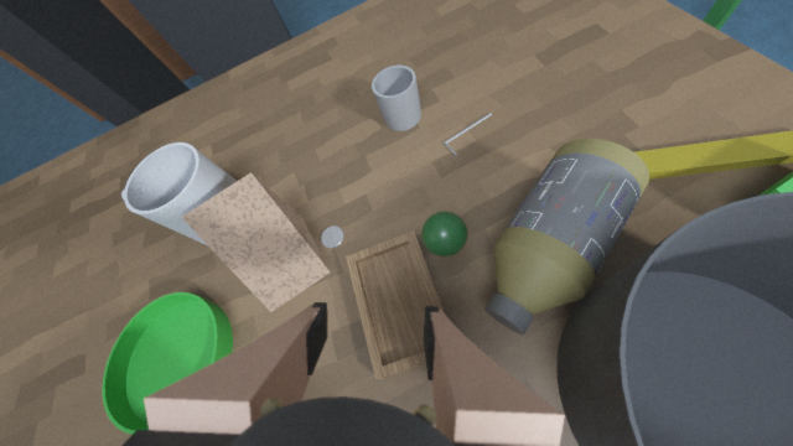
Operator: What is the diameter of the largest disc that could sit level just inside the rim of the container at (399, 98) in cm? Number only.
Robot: 4.1
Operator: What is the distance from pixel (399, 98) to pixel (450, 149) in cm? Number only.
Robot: 7.4
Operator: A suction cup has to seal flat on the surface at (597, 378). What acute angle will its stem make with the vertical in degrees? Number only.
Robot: 88
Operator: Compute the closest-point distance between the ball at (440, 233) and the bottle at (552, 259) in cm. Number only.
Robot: 2.4
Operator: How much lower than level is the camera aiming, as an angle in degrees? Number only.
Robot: 62
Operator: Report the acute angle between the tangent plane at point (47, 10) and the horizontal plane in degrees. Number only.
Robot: 90
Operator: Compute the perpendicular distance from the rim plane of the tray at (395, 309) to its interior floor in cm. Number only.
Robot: 0.8
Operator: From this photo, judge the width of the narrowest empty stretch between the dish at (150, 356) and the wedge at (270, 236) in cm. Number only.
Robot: 3.9
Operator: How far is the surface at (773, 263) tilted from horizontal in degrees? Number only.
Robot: 88
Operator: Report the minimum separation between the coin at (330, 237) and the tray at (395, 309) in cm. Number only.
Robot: 2.3
